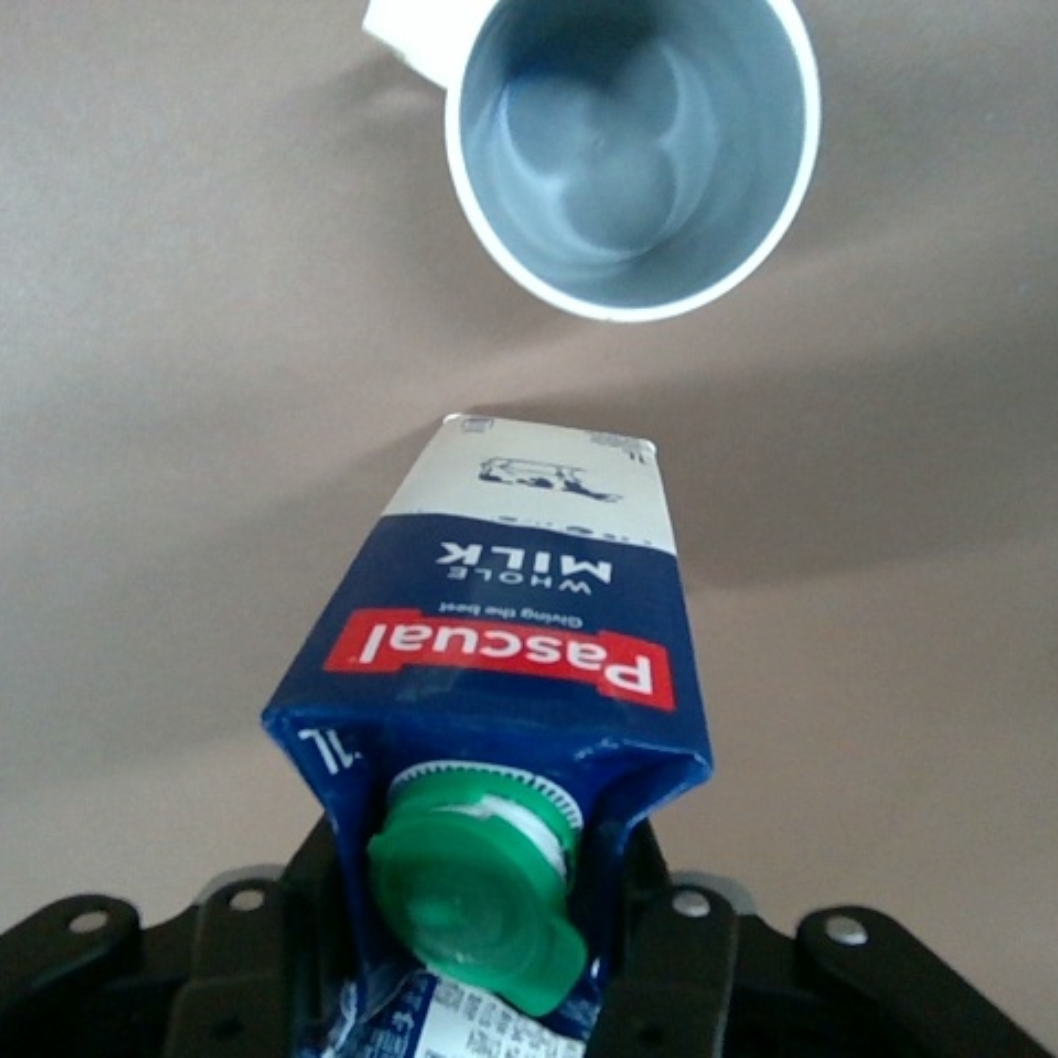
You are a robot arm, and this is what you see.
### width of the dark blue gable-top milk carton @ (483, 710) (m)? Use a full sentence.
From the image, the width of the dark blue gable-top milk carton @ (483, 710) is estimated at 0.063 m.

